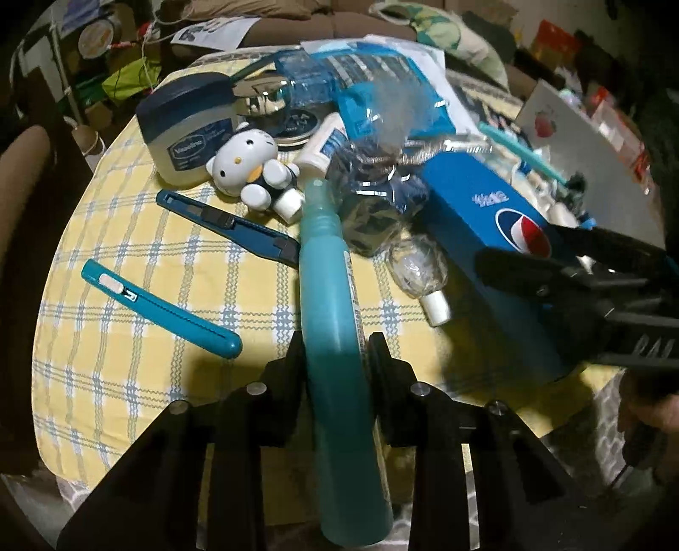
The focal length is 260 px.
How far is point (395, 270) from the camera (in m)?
0.152
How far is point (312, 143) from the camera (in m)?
0.164
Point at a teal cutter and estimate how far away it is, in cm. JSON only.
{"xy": [161, 307], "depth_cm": 11.9}
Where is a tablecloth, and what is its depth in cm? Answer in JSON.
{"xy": [127, 263], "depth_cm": 13.1}
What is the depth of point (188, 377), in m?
0.110
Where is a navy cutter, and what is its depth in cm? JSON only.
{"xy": [229, 224], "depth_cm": 14.7}
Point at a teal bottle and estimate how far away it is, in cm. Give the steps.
Location: (331, 305)
Edges: (306, 367), (363, 358)
Span in pixels = √((363 - 306)² + (367 - 358)²) = 58 px
Real span ≈ 2.1 cm
Distance = focal length × real span / span in pixels = 260 × 2.1 / 58 = 9.4 cm
